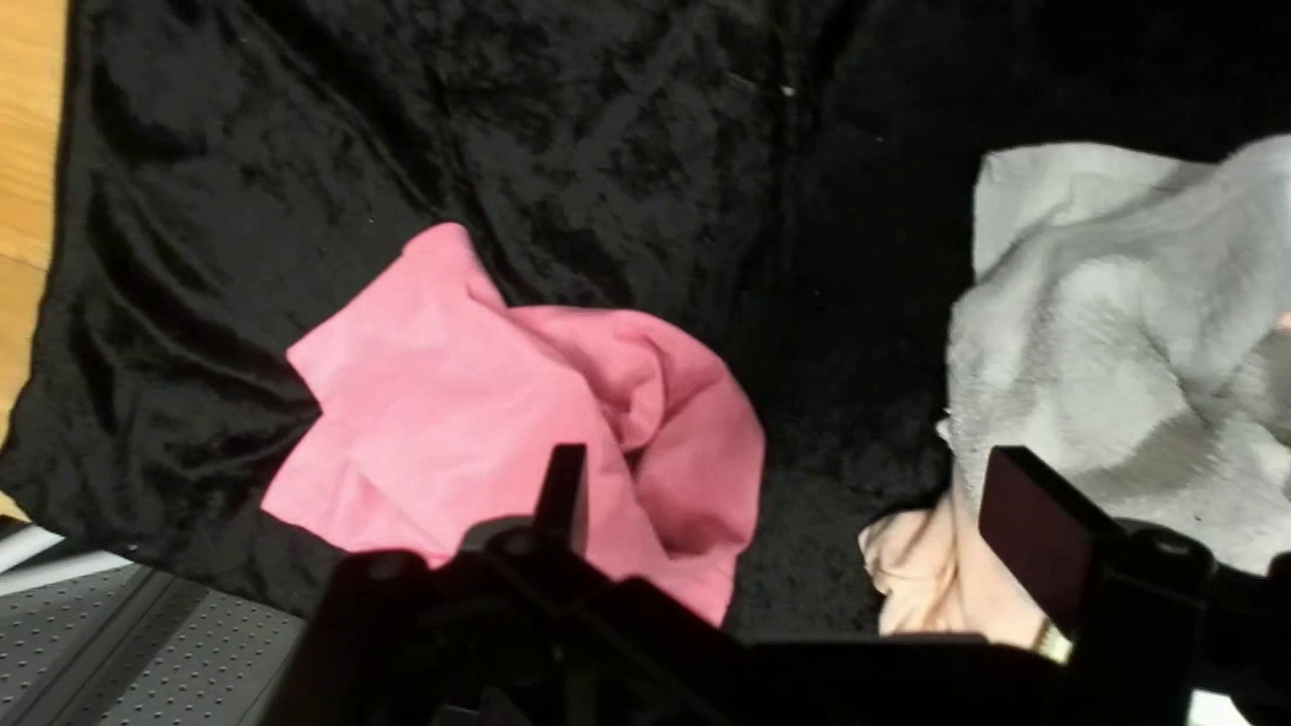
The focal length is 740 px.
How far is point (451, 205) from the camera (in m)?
0.344
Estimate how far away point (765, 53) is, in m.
0.334
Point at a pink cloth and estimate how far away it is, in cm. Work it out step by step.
Location: (459, 381)
Edge pixels: (294, 366), (761, 458)
Apparent span = √((761 - 294)² + (458 - 366)²) = 476 px
Real span ≈ 23.7 cm
Distance = focal length × real span / apparent span = 740 × 23.7 / 476 = 36.8 cm
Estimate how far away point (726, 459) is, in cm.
34.7
